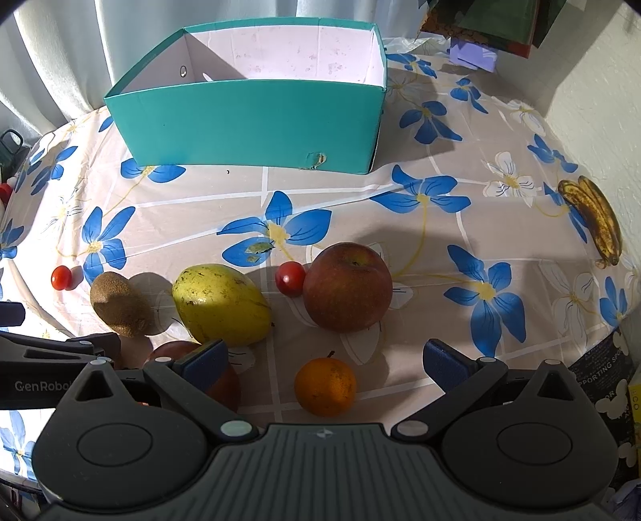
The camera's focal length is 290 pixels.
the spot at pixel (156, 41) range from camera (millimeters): 302
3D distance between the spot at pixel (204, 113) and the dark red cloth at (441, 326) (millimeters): No dark red cloth in this image.
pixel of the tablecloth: (401, 209)
